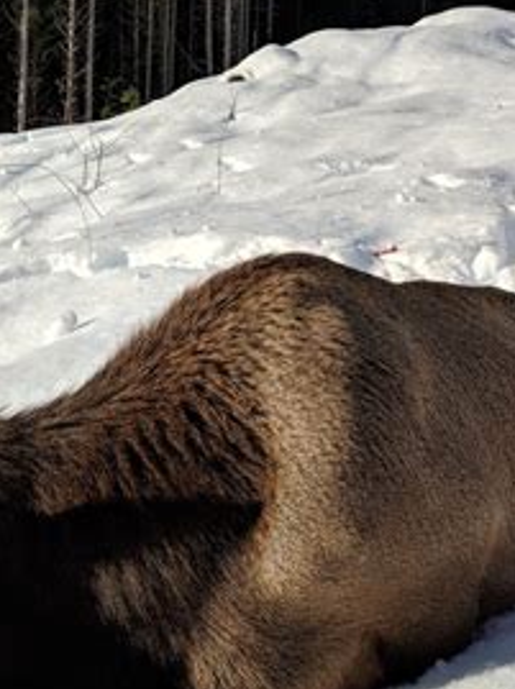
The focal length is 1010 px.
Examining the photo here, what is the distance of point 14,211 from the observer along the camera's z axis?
841 cm

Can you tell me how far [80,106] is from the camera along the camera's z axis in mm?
37856

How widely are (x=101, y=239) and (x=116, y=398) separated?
3.88 metres

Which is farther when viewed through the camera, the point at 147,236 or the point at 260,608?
the point at 147,236

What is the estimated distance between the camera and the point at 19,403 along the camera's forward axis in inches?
156

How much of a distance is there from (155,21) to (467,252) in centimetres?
3883

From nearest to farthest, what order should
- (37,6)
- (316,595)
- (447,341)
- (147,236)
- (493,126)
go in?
(316,595), (447,341), (147,236), (493,126), (37,6)

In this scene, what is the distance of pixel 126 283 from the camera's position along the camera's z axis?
549 cm

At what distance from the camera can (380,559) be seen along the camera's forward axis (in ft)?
8.28

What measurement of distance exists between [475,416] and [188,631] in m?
0.96

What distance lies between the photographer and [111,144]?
1043 cm

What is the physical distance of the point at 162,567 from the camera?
252cm

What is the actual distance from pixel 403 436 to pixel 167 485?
1.93ft

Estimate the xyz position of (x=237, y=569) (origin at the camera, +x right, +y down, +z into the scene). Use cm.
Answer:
(-6, 52, 252)

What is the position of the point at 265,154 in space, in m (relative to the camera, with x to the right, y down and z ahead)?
(0.07, -1.62, 8.63)

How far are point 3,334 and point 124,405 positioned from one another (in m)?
2.61

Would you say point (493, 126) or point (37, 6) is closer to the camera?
point (493, 126)

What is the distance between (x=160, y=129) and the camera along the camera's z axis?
10.7m

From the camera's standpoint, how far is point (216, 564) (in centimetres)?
254

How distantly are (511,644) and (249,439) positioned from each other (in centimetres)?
80

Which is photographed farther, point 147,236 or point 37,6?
point 37,6

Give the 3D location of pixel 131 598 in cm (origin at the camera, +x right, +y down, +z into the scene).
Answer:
(-30, 58, 249)

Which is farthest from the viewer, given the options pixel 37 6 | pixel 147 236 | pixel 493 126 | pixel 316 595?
pixel 37 6
